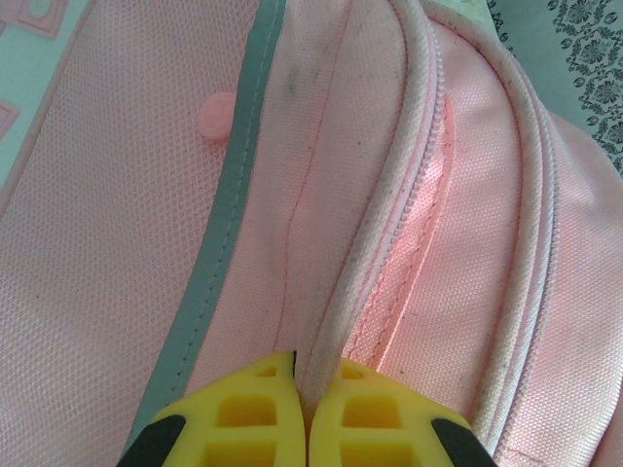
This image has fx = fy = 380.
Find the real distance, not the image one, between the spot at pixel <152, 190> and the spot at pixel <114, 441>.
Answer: 0.081 m
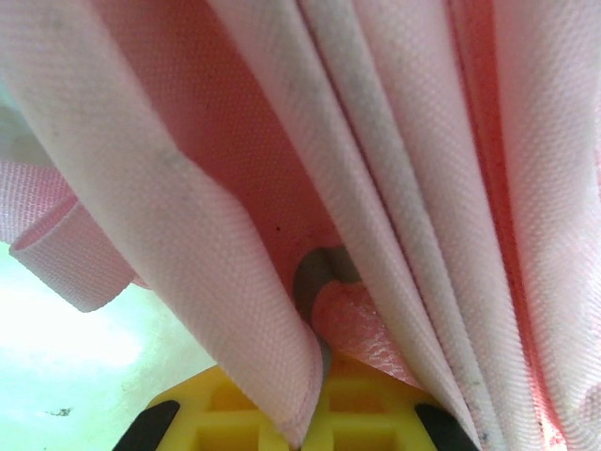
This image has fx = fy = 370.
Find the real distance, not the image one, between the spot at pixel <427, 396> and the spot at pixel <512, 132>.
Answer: 0.047 m
